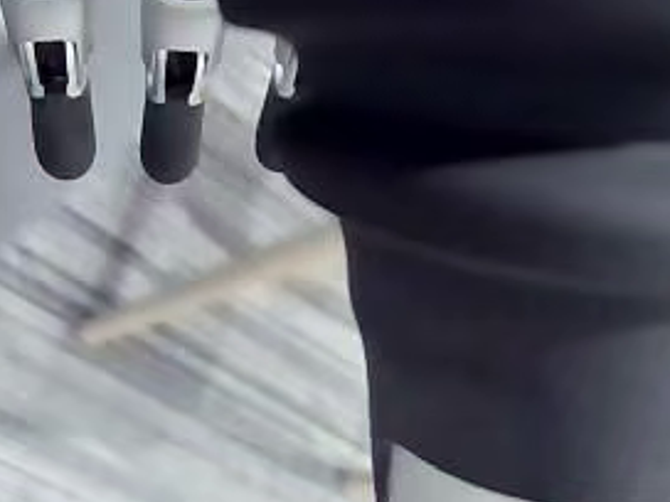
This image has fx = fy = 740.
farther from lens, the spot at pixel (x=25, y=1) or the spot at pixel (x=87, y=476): The spot at pixel (x=87, y=476)
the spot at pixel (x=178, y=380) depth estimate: 703 millimetres
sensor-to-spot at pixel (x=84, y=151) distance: 181 millimetres
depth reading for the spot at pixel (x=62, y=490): 604 millimetres
